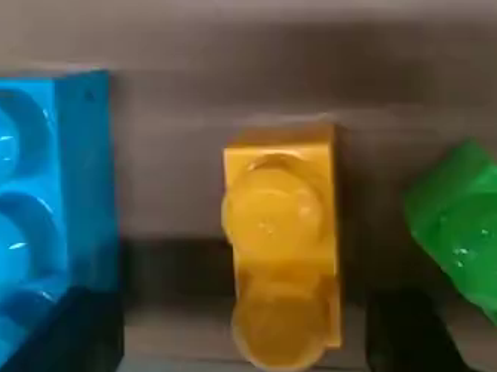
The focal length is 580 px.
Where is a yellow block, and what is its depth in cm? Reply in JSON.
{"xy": [278, 209], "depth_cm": 14.7}
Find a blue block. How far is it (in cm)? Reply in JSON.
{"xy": [24, 141], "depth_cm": 15.7}
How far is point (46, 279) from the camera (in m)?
0.172
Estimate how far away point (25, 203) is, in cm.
16.7
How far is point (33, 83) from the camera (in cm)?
16.5
